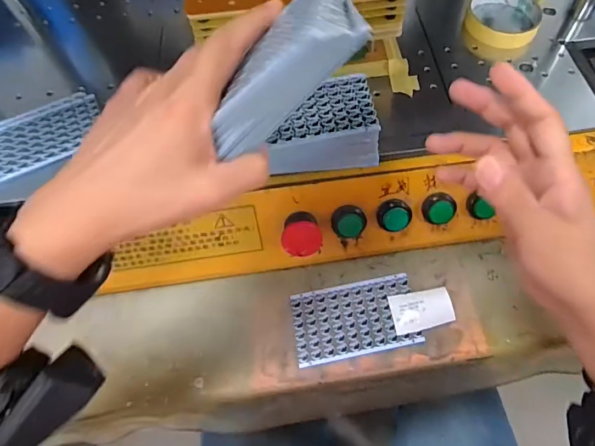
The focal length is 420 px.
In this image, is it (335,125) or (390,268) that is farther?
(390,268)

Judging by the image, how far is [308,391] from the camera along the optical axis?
396mm

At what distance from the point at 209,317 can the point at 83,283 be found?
0.201 m

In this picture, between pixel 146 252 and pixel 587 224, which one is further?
pixel 146 252

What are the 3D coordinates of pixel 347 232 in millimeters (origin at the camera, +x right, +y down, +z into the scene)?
(48, 7, 392)

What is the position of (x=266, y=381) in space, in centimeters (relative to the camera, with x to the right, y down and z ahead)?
(-2.4, 13.4, 39.5)

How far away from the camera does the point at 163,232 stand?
39.6cm

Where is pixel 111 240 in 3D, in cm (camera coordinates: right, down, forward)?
(-9.1, 0.7, 22.8)

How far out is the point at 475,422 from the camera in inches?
21.52

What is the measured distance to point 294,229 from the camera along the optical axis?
37.5cm

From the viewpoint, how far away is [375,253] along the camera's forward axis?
0.415 meters

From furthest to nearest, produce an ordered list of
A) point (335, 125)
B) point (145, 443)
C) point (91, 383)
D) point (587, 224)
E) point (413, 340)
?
point (145, 443)
point (413, 340)
point (335, 125)
point (91, 383)
point (587, 224)

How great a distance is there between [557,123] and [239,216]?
0.264 m

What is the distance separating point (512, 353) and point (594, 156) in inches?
7.82

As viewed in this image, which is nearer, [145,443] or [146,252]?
[146,252]

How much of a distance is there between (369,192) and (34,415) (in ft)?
0.884

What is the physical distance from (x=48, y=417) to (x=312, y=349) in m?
0.202

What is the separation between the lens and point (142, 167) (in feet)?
0.716

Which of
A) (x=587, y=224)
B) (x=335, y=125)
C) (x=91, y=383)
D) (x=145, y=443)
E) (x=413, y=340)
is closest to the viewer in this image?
(x=587, y=224)

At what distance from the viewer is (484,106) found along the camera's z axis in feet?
0.848

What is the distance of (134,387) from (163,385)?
0.078ft

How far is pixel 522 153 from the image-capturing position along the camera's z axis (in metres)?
0.253

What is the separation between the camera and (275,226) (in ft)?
1.300
